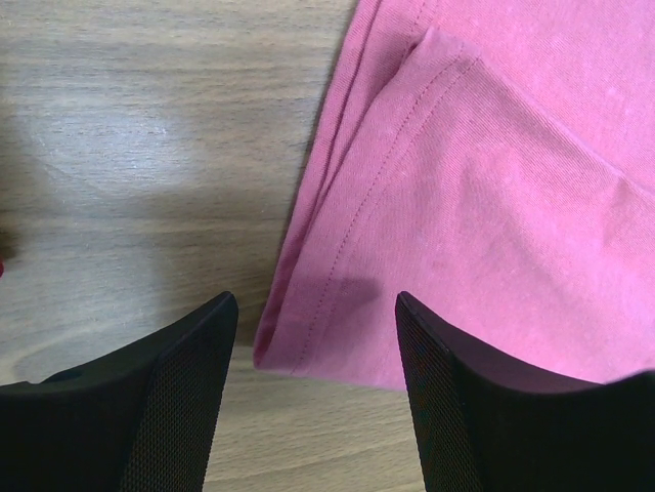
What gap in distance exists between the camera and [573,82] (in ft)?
0.54

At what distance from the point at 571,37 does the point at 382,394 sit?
168 mm

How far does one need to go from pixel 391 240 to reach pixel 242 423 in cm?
9.9

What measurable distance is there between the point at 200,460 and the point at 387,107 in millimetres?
128

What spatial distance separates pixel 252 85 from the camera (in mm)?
134

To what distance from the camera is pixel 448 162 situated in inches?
6.19

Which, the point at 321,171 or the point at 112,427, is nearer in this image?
the point at 112,427

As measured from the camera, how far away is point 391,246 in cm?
16.3

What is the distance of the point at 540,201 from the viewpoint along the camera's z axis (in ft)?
0.56

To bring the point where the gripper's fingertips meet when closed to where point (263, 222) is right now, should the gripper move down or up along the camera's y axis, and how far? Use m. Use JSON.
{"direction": "up", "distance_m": 0.029}

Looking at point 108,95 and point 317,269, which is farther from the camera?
point 317,269

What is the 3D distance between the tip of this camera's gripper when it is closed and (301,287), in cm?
0.9

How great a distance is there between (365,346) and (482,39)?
12.9 centimetres

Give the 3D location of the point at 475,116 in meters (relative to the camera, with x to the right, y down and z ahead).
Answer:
(0.056, -0.051, 0.153)

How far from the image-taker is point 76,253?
13.5cm

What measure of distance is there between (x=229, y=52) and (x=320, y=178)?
0.05m

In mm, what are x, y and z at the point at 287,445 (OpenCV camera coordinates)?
(-19, 86, 178)

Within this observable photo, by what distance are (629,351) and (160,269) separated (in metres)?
0.24

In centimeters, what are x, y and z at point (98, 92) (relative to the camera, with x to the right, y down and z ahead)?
(-7.2, -4.9, 12.3)

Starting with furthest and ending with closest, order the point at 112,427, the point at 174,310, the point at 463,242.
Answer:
the point at 463,242
the point at 174,310
the point at 112,427

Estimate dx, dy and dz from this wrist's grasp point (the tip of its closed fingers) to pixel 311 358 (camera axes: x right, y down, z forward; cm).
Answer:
(-0.1, 2.5, 1.5)

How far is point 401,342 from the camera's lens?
0.448 ft

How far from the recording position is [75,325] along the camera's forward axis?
14.1cm

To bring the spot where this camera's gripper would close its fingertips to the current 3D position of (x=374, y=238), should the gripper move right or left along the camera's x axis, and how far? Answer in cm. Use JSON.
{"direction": "right", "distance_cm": 2.4}

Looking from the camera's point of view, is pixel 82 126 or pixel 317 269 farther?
pixel 317 269

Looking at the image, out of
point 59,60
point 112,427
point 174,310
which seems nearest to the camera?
point 112,427

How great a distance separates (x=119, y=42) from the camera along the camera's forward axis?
0.12 metres
